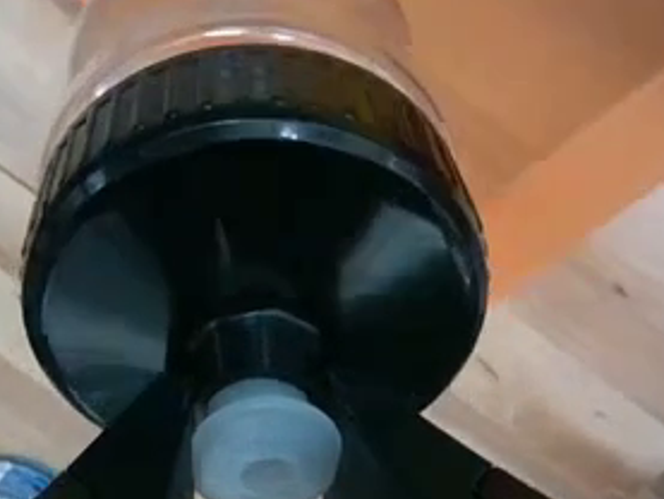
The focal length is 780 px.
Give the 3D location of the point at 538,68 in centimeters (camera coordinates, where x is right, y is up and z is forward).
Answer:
(7.3, 6.5, 30.3)

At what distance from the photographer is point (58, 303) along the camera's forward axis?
0.341ft

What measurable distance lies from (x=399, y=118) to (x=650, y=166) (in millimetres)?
229

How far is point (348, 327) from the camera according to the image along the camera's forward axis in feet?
0.368

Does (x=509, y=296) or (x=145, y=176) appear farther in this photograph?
(x=509, y=296)

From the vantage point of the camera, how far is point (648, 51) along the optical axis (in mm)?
297

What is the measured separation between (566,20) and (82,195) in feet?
0.793

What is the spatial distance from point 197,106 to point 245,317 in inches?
1.11

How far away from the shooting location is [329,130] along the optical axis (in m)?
0.097

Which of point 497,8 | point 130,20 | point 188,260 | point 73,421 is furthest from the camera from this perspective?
point 73,421

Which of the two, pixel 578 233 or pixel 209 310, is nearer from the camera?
pixel 209 310

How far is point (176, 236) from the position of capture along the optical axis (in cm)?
10.0

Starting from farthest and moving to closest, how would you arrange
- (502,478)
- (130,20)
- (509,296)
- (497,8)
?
(509,296), (497,8), (130,20), (502,478)

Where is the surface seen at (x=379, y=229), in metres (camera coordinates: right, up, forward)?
(0.006, 0.003, 0.104)

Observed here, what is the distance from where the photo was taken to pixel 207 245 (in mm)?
101

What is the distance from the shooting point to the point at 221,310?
10.6 centimetres

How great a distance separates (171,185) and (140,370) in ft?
0.101

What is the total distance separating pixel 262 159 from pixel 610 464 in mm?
304

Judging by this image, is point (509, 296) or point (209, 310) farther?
point (509, 296)

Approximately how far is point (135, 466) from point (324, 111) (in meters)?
0.049

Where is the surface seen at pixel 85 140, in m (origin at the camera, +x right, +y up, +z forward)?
(-0.033, 0.015, 0.101)

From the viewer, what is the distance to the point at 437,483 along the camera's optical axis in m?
0.073

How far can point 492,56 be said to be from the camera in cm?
30.4
